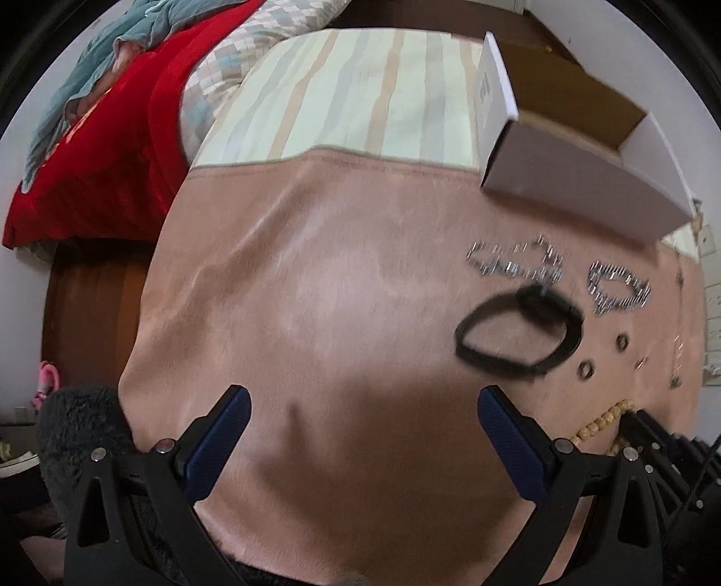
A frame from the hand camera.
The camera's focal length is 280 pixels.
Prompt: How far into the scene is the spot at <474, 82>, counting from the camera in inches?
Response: 7.2 in

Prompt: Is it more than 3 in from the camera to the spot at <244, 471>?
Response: yes

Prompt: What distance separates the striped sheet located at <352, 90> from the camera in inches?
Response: 7.6 in

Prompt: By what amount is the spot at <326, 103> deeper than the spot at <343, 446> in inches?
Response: 1.8 in

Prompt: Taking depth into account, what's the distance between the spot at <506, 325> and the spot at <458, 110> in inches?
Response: 7.0 in

